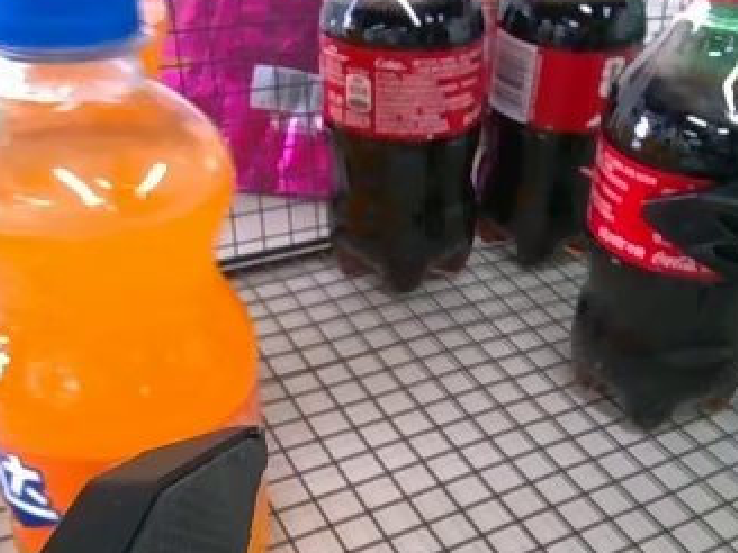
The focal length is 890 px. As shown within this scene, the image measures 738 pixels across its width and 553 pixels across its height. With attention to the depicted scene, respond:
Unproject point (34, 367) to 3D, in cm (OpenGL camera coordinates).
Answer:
(-6.6, -1.9, -18.5)

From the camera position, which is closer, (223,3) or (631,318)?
(631,318)

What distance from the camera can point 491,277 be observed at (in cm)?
38.5

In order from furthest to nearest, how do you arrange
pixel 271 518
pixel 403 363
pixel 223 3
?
pixel 223 3, pixel 403 363, pixel 271 518

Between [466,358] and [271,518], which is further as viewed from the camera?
[466,358]

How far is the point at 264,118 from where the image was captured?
0.43 meters

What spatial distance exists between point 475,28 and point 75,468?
0.21m

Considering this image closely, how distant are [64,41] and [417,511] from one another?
0.546 feet

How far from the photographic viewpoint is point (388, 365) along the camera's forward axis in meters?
0.33

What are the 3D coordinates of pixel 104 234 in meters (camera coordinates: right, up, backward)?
(-0.047, 0.007, -0.170)

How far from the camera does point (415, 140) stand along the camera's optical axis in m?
0.33

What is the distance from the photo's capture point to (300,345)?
0.34 m

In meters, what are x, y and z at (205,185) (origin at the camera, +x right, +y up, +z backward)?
(-0.031, 0.017, -0.182)

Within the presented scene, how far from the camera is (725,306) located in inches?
10.67

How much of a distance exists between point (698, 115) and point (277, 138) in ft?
0.74

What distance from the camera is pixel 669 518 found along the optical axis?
0.26 metres

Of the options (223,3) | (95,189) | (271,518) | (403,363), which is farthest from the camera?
(223,3)

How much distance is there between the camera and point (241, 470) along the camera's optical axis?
0.10 metres

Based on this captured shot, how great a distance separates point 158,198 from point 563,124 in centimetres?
21.1

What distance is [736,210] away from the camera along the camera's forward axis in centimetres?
23.4

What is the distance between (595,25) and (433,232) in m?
0.10

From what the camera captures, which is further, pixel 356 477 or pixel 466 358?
pixel 466 358

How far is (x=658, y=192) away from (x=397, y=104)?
10.6 centimetres
